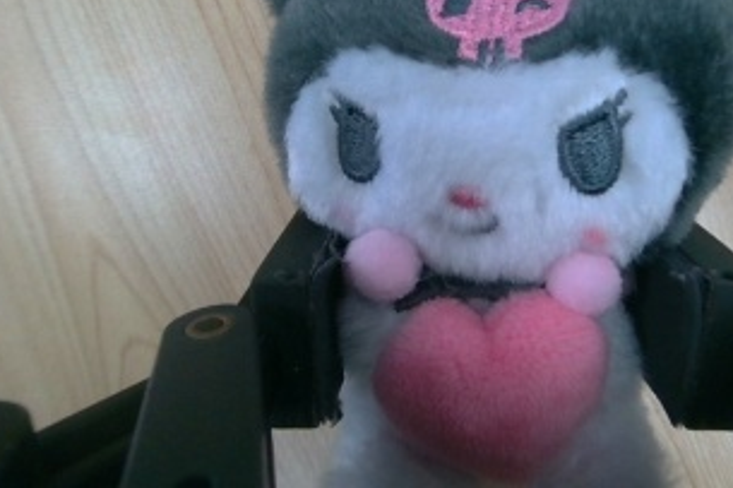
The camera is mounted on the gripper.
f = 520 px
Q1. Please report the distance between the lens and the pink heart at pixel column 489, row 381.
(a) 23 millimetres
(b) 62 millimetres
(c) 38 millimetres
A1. (b)

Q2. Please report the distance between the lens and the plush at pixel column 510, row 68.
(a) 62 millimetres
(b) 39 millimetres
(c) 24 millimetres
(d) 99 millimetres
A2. (a)

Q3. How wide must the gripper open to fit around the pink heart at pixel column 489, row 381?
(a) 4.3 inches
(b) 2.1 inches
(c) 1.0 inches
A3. (c)

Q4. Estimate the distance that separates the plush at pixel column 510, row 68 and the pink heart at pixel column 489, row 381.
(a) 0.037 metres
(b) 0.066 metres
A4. (a)

